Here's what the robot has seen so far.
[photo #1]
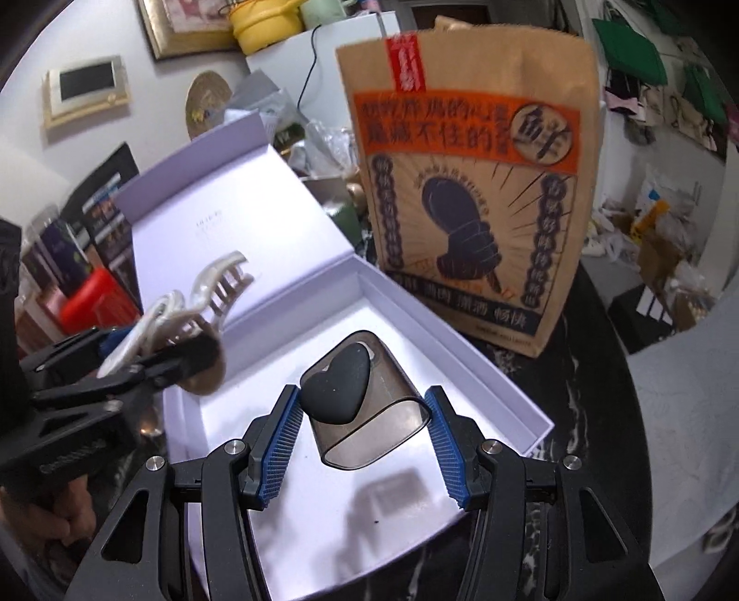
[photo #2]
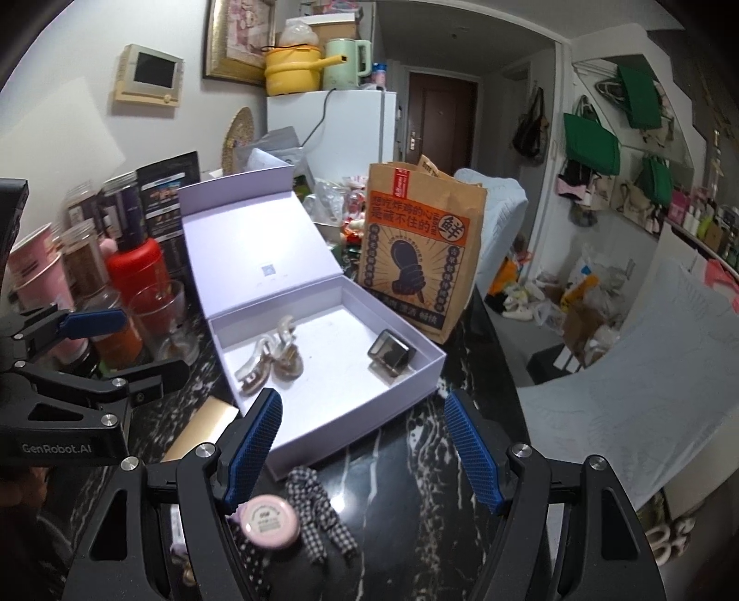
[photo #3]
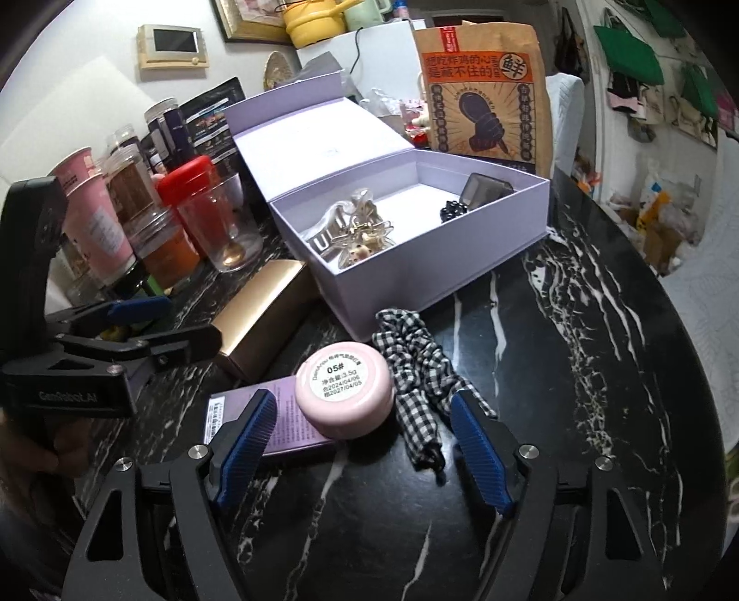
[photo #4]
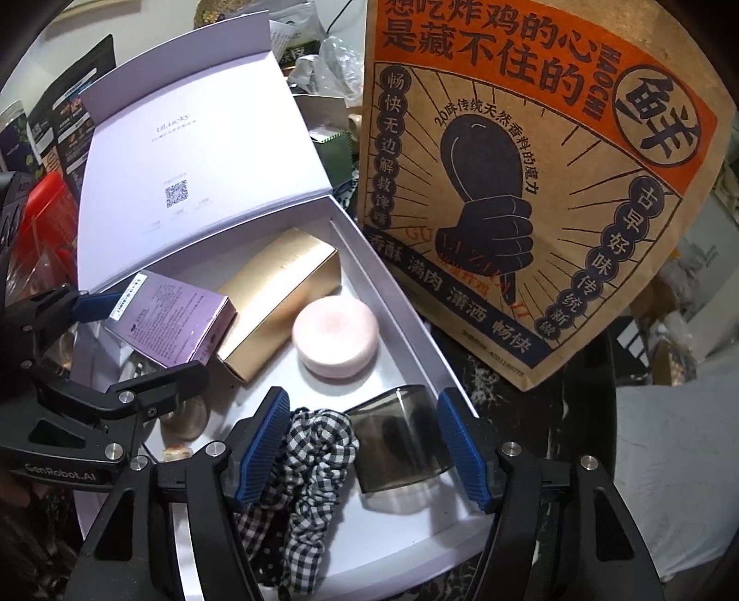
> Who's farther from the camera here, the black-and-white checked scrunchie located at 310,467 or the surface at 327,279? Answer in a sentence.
The surface at 327,279, it's more distant.
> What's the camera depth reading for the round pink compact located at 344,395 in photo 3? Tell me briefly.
Depth: 12.5 centimeters.
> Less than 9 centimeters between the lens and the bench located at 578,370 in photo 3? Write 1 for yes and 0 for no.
0
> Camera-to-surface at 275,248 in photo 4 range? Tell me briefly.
Roughly 17.9 centimeters.
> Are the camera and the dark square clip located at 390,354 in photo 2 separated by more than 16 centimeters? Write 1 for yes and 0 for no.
1
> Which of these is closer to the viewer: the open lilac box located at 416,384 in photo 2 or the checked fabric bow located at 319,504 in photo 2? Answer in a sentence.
The checked fabric bow is closer to the camera.
